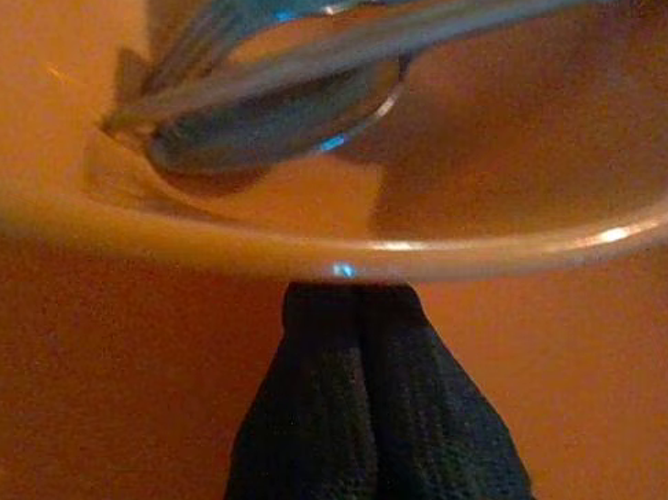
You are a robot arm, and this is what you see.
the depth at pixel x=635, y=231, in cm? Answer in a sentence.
Relative to the camera, pixel x=635, y=231 sits at a depth of 6.7 centimetres.
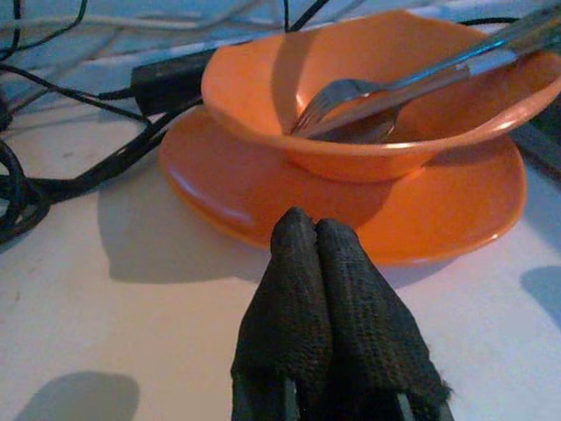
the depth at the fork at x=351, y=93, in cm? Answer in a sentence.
Relative to the camera, the fork at x=351, y=93 sits at a depth of 22.4 centimetres.
